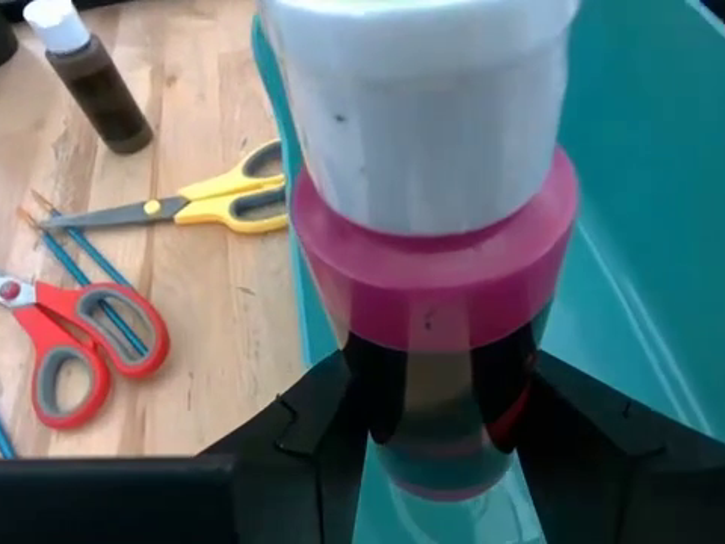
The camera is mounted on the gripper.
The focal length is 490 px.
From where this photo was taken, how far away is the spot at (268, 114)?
Approximately 37.8 cm.
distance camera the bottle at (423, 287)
Roughly 5.5 cm from the viewpoint.
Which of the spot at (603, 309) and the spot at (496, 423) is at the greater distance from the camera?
Probably the spot at (603, 309).
